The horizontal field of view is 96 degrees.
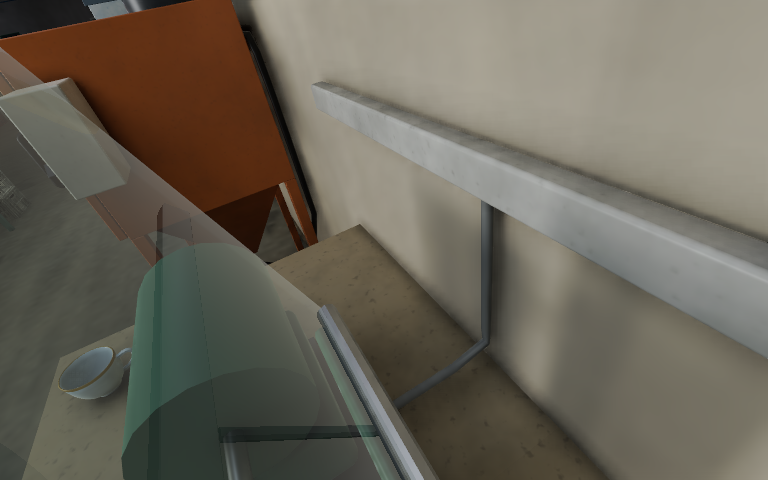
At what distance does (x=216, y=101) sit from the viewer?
1.036 m

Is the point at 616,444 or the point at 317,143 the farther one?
the point at 317,143

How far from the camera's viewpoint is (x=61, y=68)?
0.848m

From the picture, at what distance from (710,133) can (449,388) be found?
44.4 cm

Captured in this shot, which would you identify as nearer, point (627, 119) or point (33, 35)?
point (627, 119)

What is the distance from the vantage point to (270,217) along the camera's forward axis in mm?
2779

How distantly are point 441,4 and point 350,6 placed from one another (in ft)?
0.693

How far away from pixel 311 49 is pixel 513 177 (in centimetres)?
57.8

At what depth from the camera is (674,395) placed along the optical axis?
0.279 meters

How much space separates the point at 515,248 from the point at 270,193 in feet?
3.753

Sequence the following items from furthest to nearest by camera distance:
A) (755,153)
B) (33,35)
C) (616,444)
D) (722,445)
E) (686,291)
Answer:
(33,35) → (616,444) → (722,445) → (686,291) → (755,153)

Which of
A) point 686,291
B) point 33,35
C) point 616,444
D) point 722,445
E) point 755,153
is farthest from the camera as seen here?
point 33,35

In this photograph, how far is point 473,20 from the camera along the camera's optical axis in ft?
0.985

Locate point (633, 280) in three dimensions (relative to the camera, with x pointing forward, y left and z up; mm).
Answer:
(231, -167, -27)

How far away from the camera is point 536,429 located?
1.500ft

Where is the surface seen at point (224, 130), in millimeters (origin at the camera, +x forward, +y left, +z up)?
(1083, 500, 343)

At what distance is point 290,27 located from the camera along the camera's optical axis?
0.752m

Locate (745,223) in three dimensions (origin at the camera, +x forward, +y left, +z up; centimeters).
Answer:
(19.1, -20.0, 0.9)

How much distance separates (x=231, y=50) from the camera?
0.995 metres

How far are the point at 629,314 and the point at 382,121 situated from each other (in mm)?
353

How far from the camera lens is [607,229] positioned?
9.16 inches

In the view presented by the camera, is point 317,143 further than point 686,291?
Yes

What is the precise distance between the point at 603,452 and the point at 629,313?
21.9 cm
